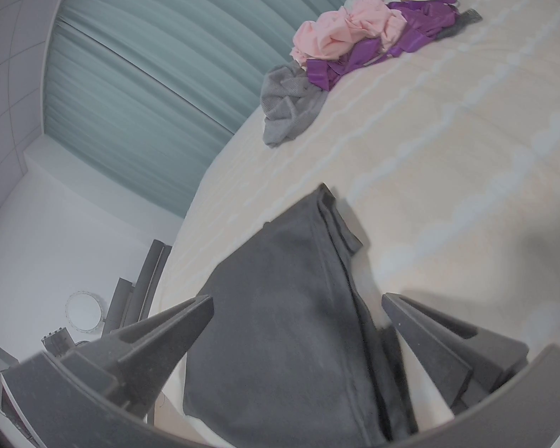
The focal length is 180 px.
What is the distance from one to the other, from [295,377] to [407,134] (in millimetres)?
219

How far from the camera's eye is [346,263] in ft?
0.40

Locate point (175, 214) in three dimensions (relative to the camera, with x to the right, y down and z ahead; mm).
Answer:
(-1502, -114, 2470)

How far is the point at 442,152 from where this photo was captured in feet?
0.33

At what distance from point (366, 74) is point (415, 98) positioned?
153mm

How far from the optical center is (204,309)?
87mm

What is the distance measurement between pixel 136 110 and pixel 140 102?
10.6 centimetres

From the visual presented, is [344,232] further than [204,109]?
No

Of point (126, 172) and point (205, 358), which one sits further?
point (126, 172)

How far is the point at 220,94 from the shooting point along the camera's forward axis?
126.8cm

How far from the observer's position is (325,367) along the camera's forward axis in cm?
9.9

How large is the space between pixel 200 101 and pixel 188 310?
1.75 meters

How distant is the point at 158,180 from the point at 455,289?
252.2cm

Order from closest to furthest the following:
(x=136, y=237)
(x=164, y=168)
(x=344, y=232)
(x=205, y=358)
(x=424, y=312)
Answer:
(x=424, y=312) < (x=344, y=232) < (x=205, y=358) < (x=164, y=168) < (x=136, y=237)

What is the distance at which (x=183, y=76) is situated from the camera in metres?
1.12

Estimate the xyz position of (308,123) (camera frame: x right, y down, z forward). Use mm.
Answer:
(50, -181, 299)

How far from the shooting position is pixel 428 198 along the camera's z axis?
10.3 centimetres

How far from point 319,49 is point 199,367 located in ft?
1.80

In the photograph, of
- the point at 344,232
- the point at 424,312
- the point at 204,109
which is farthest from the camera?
the point at 204,109

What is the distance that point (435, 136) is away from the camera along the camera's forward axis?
0.361 feet

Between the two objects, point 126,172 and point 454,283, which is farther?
point 126,172

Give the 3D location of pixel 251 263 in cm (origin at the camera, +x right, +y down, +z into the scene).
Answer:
(-3.4, 4.7, 21.9)

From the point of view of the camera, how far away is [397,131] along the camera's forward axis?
144mm
